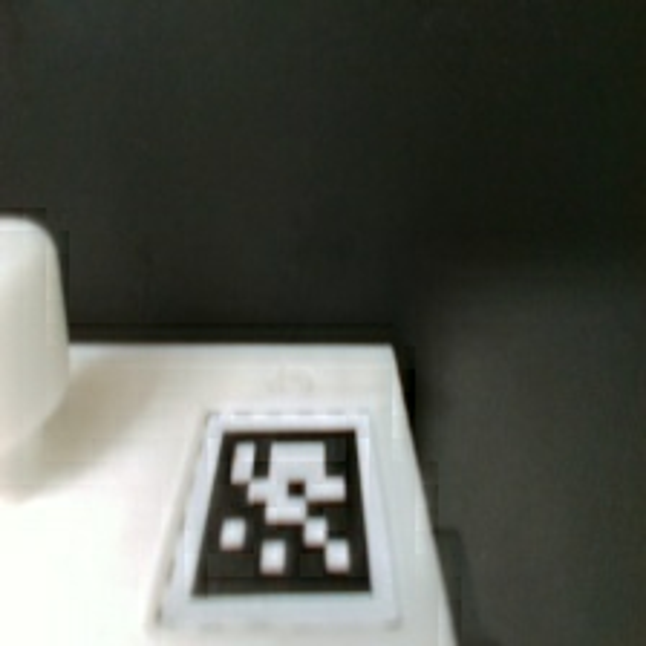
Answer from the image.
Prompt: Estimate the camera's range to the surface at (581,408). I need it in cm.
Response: Close to 9.1 centimetres.

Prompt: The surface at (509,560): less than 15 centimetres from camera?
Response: yes

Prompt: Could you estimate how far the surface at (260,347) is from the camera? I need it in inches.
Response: Around 3.4 inches.

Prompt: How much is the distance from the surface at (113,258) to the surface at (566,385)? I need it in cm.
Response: ~8.9 centimetres

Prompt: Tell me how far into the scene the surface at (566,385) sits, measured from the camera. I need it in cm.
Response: About 9.0 centimetres.

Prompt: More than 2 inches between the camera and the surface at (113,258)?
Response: yes

